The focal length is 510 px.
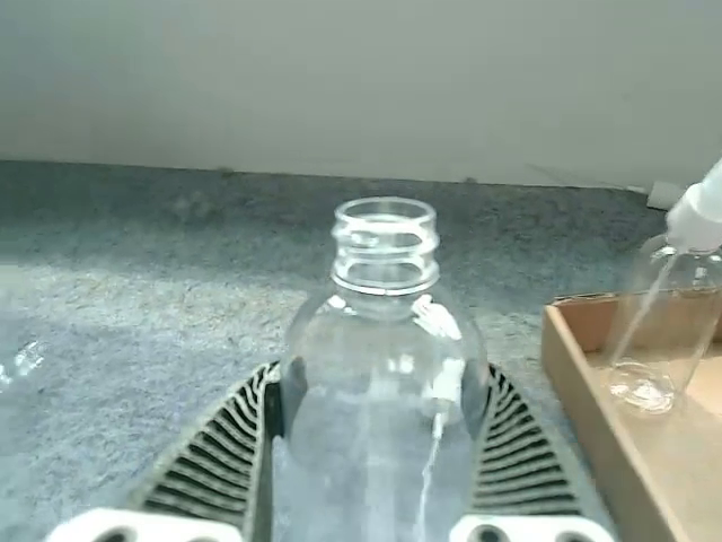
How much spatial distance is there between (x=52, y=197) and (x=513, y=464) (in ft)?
1.736

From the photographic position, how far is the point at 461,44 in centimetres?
40.1

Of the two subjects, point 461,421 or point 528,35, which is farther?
point 528,35

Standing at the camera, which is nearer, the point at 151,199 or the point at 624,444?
the point at 624,444

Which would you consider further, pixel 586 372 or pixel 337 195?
pixel 337 195

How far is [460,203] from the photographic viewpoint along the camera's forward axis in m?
0.441

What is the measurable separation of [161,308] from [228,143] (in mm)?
211

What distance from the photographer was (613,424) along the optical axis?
0.710 ft

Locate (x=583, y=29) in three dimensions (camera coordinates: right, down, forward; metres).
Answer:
(0.156, -0.179, 0.378)

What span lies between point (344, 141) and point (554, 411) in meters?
0.308

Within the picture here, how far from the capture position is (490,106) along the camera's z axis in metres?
0.428

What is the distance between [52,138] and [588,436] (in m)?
0.572

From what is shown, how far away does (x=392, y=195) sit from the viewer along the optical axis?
459 millimetres

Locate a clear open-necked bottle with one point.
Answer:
[384,361]

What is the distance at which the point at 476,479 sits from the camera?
91 mm

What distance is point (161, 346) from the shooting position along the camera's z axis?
324 mm

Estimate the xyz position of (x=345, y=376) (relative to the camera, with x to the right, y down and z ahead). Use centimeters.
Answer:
(-0.6, 2.0, 9.9)

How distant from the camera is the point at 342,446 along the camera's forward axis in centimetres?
10.3
